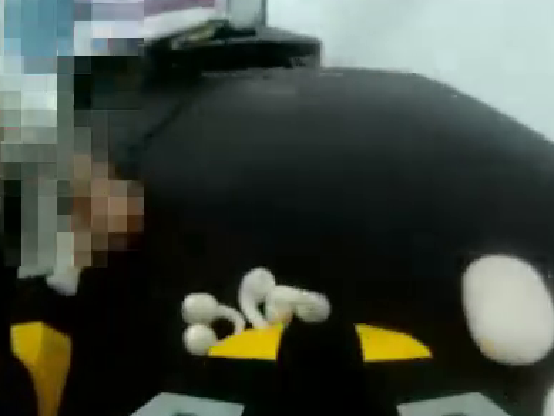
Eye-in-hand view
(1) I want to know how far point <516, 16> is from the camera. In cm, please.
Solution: Approximately 30.6 cm
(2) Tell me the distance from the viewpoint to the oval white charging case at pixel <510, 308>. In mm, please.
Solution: Approximately 100 mm
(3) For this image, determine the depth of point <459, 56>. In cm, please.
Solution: Approximately 47.7 cm
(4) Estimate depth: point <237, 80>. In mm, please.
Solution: Approximately 512 mm
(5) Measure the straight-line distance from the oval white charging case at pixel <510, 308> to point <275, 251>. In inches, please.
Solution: Approximately 5.1 in
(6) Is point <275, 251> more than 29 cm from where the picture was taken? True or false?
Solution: False
